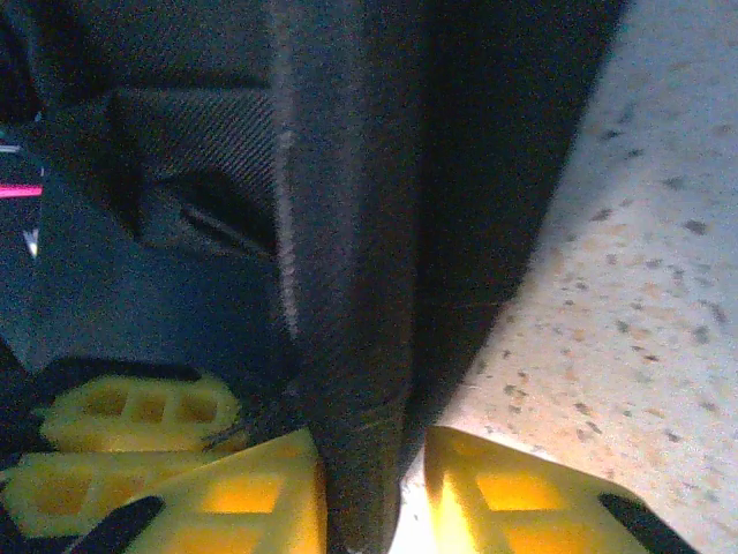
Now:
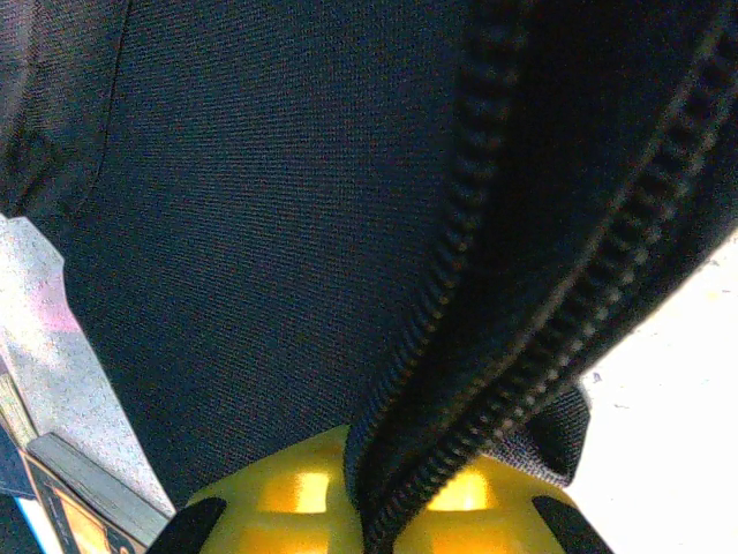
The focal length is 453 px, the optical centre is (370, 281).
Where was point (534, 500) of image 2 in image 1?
on the gripper
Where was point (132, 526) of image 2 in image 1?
hidden
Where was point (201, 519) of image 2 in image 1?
on the gripper
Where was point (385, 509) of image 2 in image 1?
on the gripper
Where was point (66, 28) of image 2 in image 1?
out of view
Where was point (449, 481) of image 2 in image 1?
moved
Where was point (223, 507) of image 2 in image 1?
on the gripper
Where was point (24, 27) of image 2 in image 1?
out of view
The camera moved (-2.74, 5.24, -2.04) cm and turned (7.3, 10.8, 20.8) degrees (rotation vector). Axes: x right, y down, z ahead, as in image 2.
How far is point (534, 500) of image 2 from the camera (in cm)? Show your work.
Same point in image 1: it moves with the camera, so can't triangulate
Depth ≈ 6.2 cm
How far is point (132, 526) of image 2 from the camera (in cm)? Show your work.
Same point in image 1: hidden, so can't triangulate
Depth ≈ 30.1 cm
